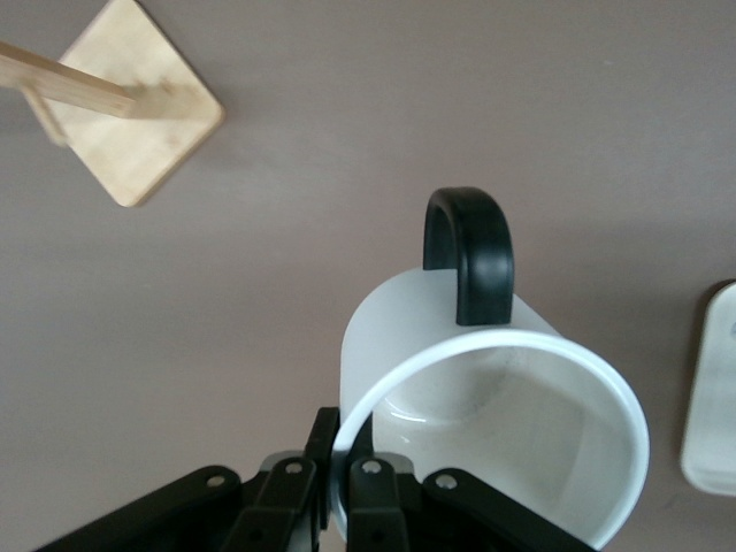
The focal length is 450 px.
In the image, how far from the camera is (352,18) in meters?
0.436

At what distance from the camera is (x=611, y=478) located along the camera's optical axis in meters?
0.145

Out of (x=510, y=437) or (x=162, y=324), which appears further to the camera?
(x=162, y=324)

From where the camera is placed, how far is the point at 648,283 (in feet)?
1.436

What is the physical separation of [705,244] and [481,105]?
254 millimetres

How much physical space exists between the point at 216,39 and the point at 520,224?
0.366 metres

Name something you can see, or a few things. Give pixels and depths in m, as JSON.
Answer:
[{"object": "black handle", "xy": [472, 253], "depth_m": 0.125}]

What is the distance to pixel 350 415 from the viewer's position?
13.1cm

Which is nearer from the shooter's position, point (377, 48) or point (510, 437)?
point (510, 437)

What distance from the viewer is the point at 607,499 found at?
144 millimetres

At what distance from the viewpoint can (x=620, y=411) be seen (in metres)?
0.137

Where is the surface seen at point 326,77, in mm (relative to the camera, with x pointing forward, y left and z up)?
(449, 46, 206)

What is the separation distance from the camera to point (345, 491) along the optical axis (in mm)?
130

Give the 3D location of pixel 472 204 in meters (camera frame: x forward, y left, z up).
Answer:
(0.134, -0.030, 0.023)

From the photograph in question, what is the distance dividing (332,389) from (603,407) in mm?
385

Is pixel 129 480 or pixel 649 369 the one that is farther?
pixel 129 480

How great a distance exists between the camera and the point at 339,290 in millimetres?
485

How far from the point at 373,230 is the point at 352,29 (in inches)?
7.85
